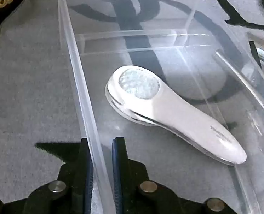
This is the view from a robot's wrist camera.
distance camera the grey mat at (29, 73)
Tell me briefly.
Its depth is about 20.8 cm.
For this image, is the spot at (46, 165) less than 40 cm away from the camera? Return a boolean.
true
The spot at (127, 16) closer than 50 cm to the lens? Return a boolean.
true
The spot at (34, 116) is how far from the camera? Tell me briefly.
Around 18.6 cm.
